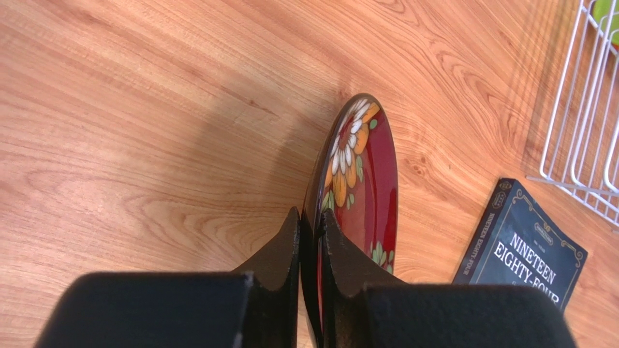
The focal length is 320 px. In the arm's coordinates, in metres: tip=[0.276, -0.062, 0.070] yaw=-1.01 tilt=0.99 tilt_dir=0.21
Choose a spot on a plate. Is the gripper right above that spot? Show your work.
Plate: at (360, 188)
Where the gripper would land: (267, 207)
Offset right in the picture ≈ 0.041 m
Offset up in the picture ≈ 0.012 m
Picture right, in the arm's axes = (cos(yaw), sin(yaw)) = (cos(-1.01), sin(-1.01)) = (0.532, -0.847)
Picture up, in the arm's axes = (-sin(yaw), cos(yaw)) = (0.847, 0.532)
Move = offset right × picture right + offset up × picture up = 0.041 × (0.532, -0.847) + 0.012 × (0.847, 0.532) = (0.032, -0.028) m
Target = tip + move = (0.276, -0.062) + (0.032, -0.028) = (0.308, -0.090) m
Distance to move = √(0.032² + (-0.028)²) = 0.043 m
Lined up (within 0.02 m)? 0.043 ≥ 0.02, so no
